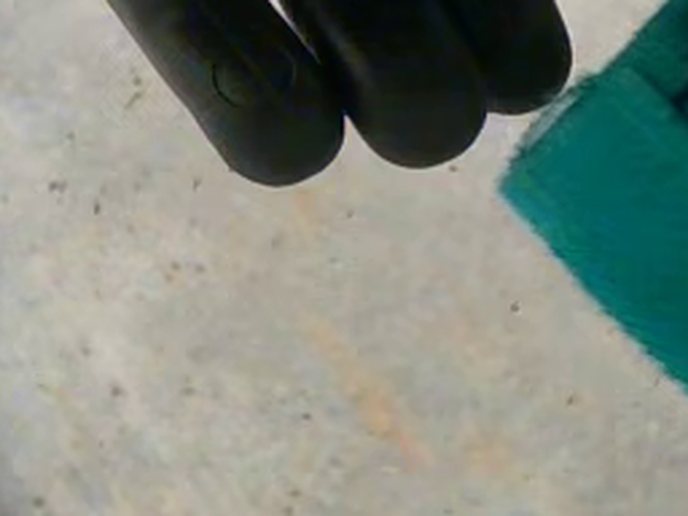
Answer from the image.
How far from the camera would you say the spot at pixel (603, 493) is in centimeters?
Answer: Approx. 54.4 cm.
Could you work out the distance between the spot at pixel (495, 388) and the spot at pixel (95, 143) in centimeters?
Answer: Approx. 30.2 cm.
If I'm looking through this camera, how far away is the spot at pixel (399, 506) in centimeters?
Answer: Approx. 58.6 cm.
Work out how far the spot at pixel (495, 388) is from the camera's viewpoint. Give it in centimeters.
Answer: Approx. 57.4 cm.
Guess how far the spot at pixel (262, 511) is from the lens. Give it in centimeters.
Answer: Approx. 61.8 cm.
